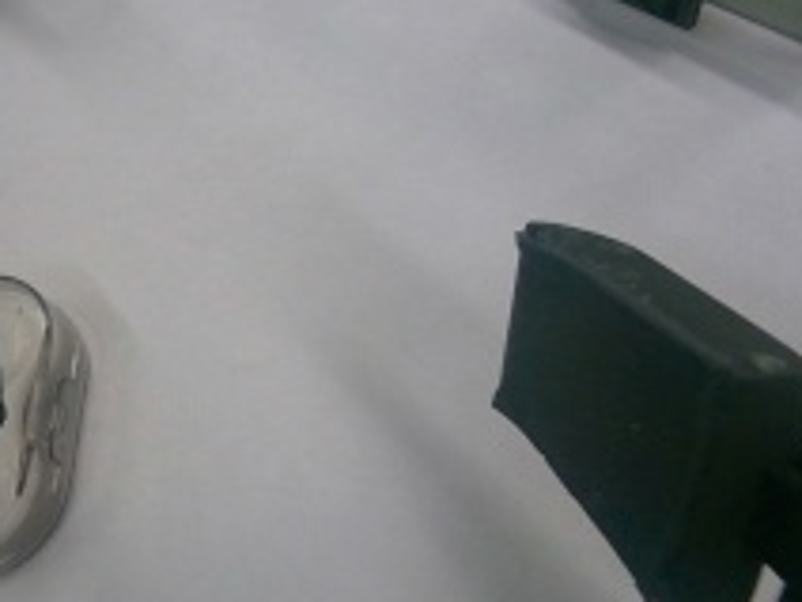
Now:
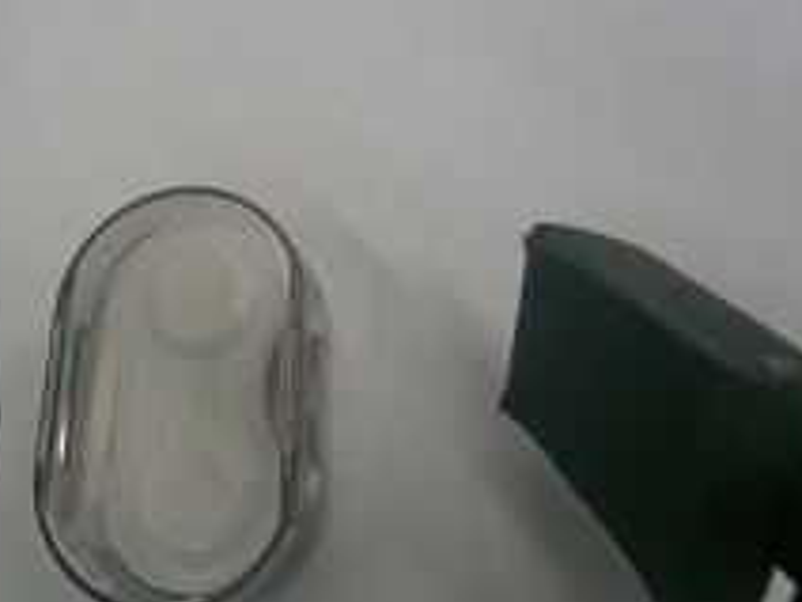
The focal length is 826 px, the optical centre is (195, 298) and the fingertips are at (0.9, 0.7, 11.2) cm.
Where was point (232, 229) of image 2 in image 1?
[16, 302]
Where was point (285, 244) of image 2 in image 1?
[49, 313]
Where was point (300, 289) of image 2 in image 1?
[49, 346]
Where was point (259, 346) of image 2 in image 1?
[24, 381]
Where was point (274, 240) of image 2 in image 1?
[37, 312]
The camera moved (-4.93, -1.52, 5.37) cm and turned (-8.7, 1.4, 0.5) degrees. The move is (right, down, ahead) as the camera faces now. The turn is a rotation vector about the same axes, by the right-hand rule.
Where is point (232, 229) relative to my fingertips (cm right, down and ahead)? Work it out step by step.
In image 1: (16, 302)
Lens distortion: small
Without the rotation = (16, 302) rotated by (8.7, -1.4, -0.5) degrees = (-8, 177)
Shift in x = -8 − 232 = -240 px
Pixels from centre = -8 − 195 = -203 px
Depth = (focal length × move right − pixels from centre × move ahead) / shift = (826 × (-4.93) − (-203) × 5.37) / (-240) = (-4072.18 − (-1090.11)) / (-240) = -2982.07 / (-240) = 12.4 cm
Right of the camera = (x − centre x) × depth / focal length = (232 − 195) × 12.4 / 826 = 0.6 cm
Down from the camera = (y − centre y) × depth / focal length = (229 − 298) × 12.4 / 826 = -1.0 cm
From the fingertips = (right, down, depth) − fingertips = (0.6, -1.0, 12.4) − (0.9, 0.7, 11.2) = (-0.3, -1.7, 1.2) cm
Between the fingers? no
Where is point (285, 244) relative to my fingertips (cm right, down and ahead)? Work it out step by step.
In image 1: (49, 313)
Lens distortion: small
Without the rotation = (49, 313) rotated by (8.7, -1.4, -0.5) degrees = (26, 188)
Shift in x = 26 − 285 = -259 px
Pixels from centre = 26 − 195 = -169 px
Depth = (focal length × move right − pixels from centre × move ahead) / shift = (826 × (-4.93) − (-169) × 5.37) / (-259) = (-4072.18 − (-907.53)) / (-259) = -3164.65 / (-259) = 12.2 cm
Right of the camera = (x − centre x) × depth / focal length = (285 − 195) × 12.2 / 826 = 1.3 cm
Down from the camera = (y − centre y) × depth / focal length = (244 − 298) × 12.2 / 826 = -0.8 cm
From the fingertips = (right, down, depth) − fingertips = (1.3, -0.8, 12.2) − (0.9, 0.7, 11.2) = (0.4, -1.5, 1.0) cm
Between the fingers? maybe
